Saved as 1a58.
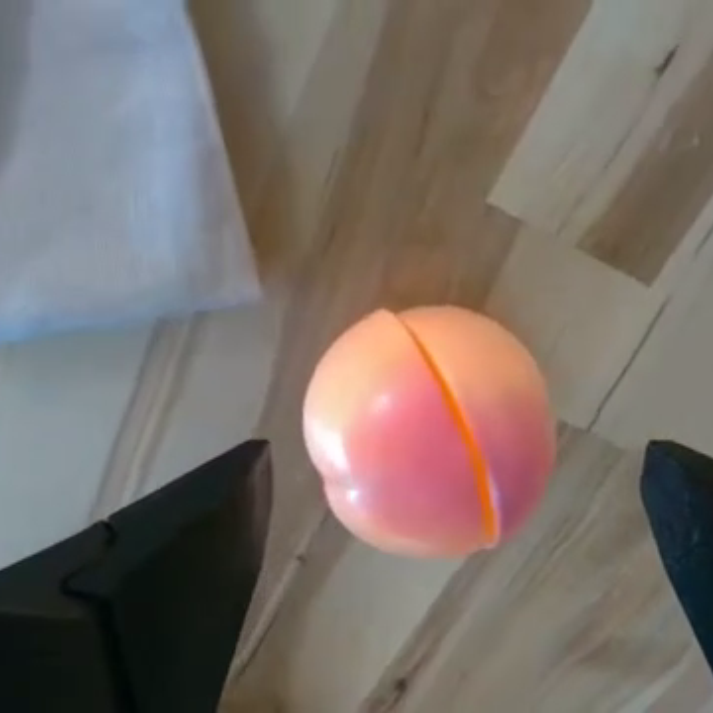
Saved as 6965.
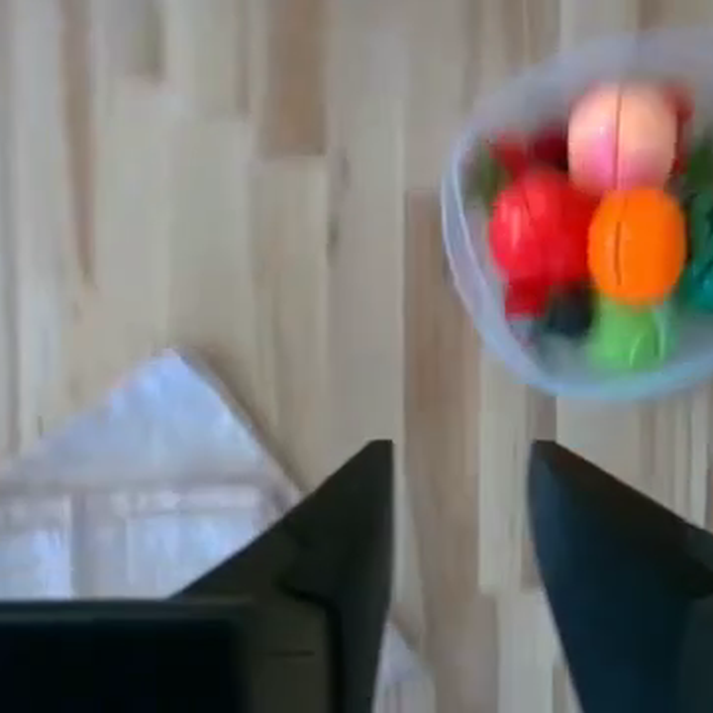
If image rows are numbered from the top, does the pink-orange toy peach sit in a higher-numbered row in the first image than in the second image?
Yes
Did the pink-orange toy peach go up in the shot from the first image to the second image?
Yes
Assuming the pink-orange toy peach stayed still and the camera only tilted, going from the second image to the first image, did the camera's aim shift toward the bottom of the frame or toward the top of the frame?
Toward the top of the frame
